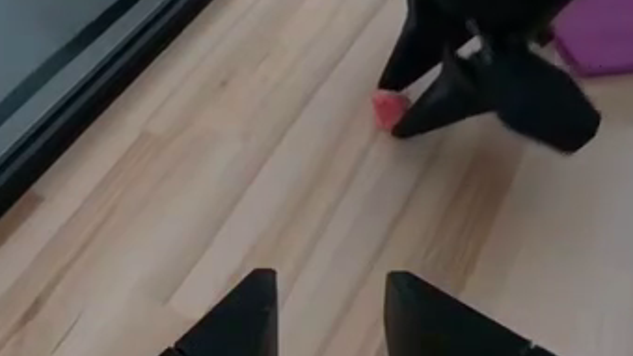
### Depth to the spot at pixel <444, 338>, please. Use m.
0.079 meters

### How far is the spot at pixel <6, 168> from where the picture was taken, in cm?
37.4 centimeters

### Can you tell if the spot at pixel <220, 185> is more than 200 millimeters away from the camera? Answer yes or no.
yes

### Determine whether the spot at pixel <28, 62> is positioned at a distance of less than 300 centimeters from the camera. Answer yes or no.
yes

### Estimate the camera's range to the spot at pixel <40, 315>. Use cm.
32.5 centimeters

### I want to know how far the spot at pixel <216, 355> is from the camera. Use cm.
7.1 centimeters

